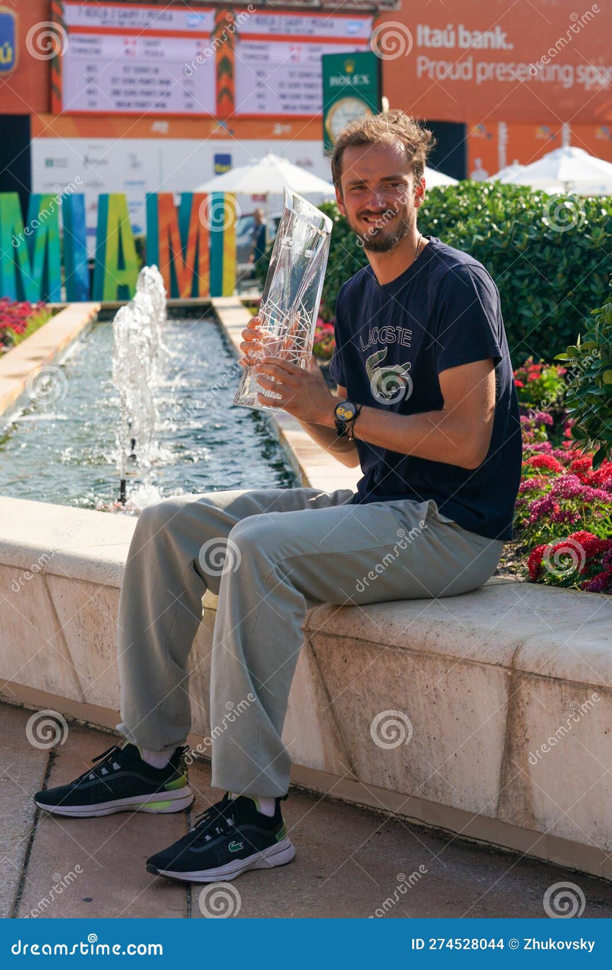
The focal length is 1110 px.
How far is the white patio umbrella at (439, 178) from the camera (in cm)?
1252.3
